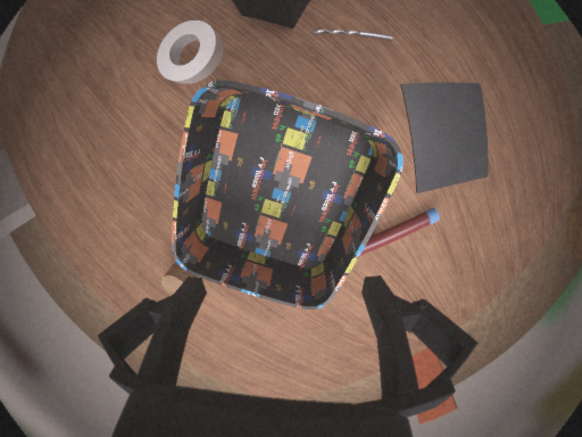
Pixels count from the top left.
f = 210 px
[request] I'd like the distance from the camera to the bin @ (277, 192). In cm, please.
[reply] Maybe 19.7 centimeters.
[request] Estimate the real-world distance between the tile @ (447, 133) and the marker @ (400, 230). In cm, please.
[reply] Best guess: 11.1 centimeters.
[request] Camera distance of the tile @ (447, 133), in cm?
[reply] The tile @ (447, 133) sits about 16.0 centimeters away.
